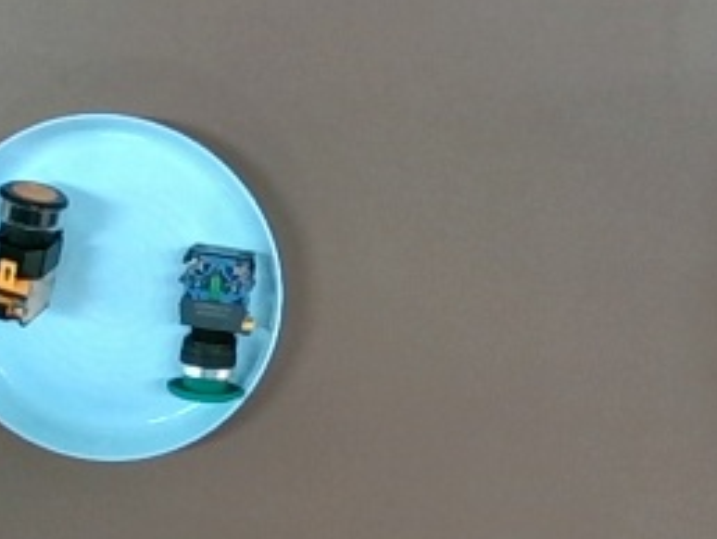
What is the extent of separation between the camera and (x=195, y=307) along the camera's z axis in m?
0.552

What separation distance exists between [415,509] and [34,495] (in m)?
0.211

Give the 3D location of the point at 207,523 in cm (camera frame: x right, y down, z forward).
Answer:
(-8.4, 14.1, 60.6)

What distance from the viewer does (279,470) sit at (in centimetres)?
59.9

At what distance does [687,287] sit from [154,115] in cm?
29.7

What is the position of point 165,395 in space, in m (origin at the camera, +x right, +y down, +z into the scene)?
(-0.104, 0.068, 0.590)

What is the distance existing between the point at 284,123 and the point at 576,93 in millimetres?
153

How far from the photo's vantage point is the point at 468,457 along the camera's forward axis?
0.593 metres

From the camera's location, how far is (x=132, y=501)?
1.986ft

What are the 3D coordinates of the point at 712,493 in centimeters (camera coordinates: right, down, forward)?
(19.5, 12.3, 59.1)

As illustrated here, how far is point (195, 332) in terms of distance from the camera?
56.6 cm

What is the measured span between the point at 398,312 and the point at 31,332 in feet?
0.651

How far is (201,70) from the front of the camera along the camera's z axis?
559 mm

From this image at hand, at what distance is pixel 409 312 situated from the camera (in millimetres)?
579

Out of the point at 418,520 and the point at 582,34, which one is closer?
the point at 582,34

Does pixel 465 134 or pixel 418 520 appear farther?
pixel 418 520

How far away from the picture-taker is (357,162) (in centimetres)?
56.5

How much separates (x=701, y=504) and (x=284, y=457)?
0.756 ft

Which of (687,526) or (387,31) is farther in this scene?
(687,526)

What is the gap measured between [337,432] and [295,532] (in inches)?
2.46

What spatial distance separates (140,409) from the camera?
23.29 inches
